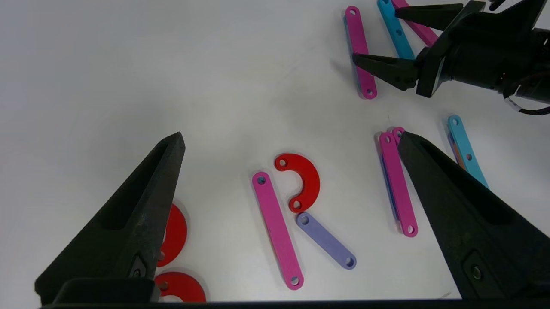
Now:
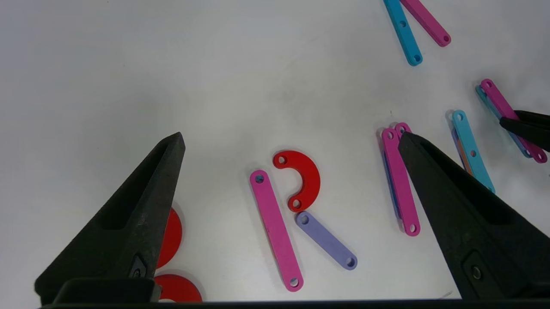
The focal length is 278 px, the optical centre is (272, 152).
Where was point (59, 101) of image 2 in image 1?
[73, 107]
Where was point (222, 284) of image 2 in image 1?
[225, 282]
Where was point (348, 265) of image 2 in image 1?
[347, 265]
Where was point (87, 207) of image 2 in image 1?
[97, 206]
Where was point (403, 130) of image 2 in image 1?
[400, 134]
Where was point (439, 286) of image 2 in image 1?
[438, 287]
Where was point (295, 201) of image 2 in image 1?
[296, 203]
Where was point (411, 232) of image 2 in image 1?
[409, 233]
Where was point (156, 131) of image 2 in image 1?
[163, 135]
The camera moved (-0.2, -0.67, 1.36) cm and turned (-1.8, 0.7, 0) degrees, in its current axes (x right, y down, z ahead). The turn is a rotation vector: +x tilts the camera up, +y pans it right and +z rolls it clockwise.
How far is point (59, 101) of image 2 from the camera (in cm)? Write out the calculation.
Same point in image 1: (73, 107)
Lens distortion: small
Without the rotation = (73, 107) rotated by (1.8, -0.7, 0) degrees = (67, 98)
Disparity in x = 67 − 59 = 8 px, too small to triangulate
Depth ≈ 27.5 cm
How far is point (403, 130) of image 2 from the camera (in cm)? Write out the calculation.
Same point in image 1: (400, 134)
Lens distortion: small
Without the rotation = (400, 134) rotated by (1.8, -0.7, 0) degrees = (396, 125)
Disparity in x = 396 − 403 = -7 px, too small to triangulate
Depth ≈ 34.0 cm
